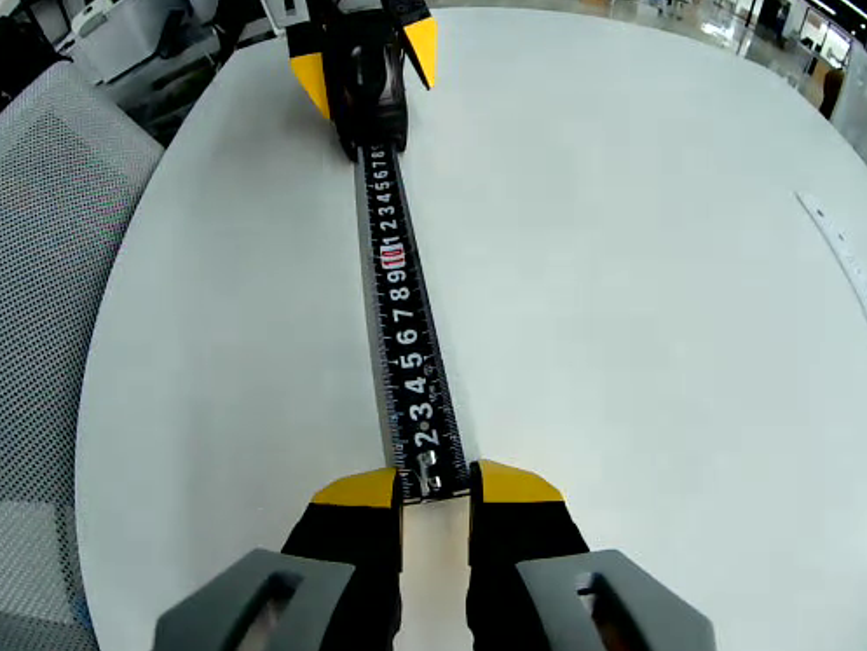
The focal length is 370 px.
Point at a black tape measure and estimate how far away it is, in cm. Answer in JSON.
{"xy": [428, 458], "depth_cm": 11.0}
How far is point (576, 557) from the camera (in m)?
0.056
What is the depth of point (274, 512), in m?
0.115
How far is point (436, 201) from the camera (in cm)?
19.6
